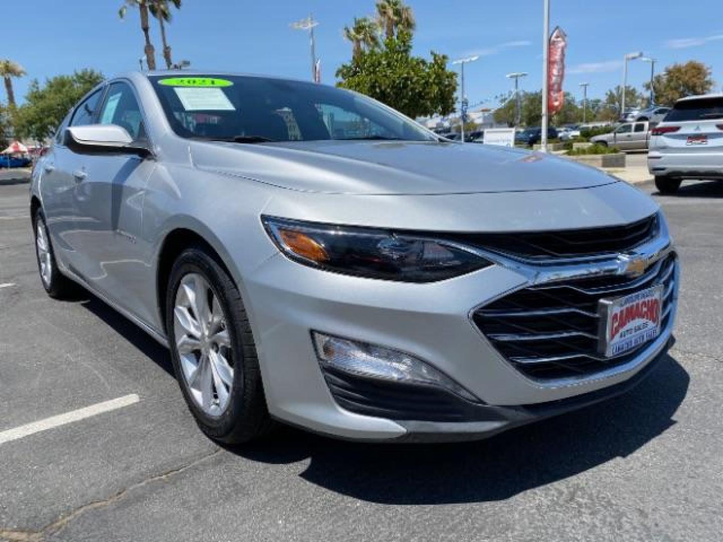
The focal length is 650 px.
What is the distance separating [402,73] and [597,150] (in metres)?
8.13

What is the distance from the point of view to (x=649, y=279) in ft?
7.98

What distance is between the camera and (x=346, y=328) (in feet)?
6.61

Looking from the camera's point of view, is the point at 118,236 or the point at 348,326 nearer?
the point at 348,326

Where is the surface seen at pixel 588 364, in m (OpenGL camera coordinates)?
(0.78, -0.32, -2.24)

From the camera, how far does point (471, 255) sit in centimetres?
201

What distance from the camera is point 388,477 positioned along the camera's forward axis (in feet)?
7.99

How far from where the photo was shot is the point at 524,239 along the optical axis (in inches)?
82.1

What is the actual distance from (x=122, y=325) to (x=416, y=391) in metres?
3.04

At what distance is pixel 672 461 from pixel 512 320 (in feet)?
3.30

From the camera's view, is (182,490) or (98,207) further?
(98,207)

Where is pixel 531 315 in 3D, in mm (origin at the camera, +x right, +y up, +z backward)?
(543, -144, -2072)

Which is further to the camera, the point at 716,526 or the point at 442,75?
the point at 442,75

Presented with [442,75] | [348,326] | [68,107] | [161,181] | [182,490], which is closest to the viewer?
[348,326]

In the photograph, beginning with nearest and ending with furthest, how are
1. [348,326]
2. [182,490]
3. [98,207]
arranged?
[348,326], [182,490], [98,207]

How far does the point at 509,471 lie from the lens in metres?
2.45

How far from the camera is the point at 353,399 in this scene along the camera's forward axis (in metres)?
2.07

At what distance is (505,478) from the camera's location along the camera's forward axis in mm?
2406

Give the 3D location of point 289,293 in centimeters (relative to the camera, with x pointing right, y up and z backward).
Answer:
(-23, -7, -208)

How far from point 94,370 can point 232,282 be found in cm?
176

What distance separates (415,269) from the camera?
2.01m

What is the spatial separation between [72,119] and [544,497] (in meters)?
4.32

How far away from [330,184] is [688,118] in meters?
10.6
